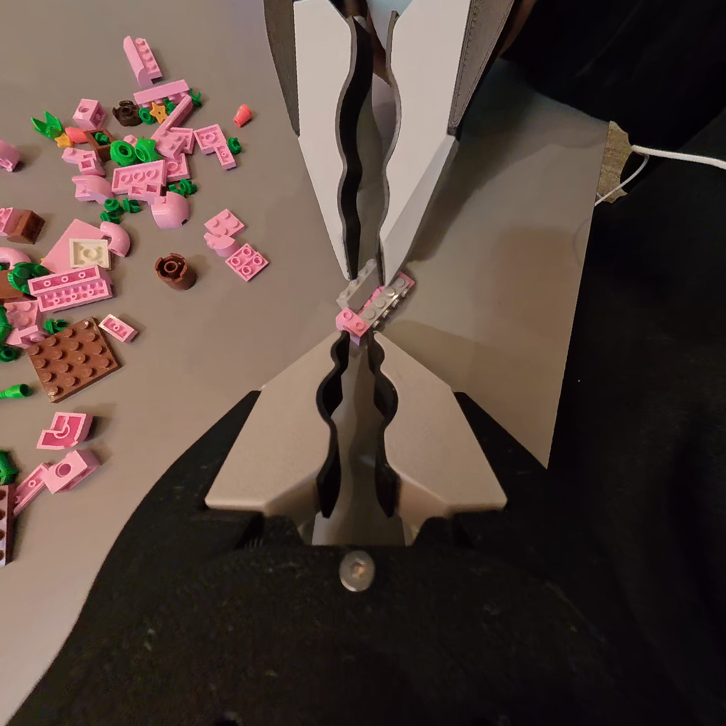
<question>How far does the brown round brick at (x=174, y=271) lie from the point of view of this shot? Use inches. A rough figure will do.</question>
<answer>The camera is 6 inches from the brown round brick at (x=174, y=271).</answer>
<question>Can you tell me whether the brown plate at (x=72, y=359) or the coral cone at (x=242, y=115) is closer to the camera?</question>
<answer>It's the brown plate.</answer>
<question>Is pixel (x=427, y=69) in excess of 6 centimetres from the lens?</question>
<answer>yes</answer>
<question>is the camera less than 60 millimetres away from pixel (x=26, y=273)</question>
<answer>no</answer>
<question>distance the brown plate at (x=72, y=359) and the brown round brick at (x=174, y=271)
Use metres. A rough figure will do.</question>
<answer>Just about 0.06 metres.</answer>
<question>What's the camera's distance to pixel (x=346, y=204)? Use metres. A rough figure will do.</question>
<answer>Around 0.14 metres.</answer>
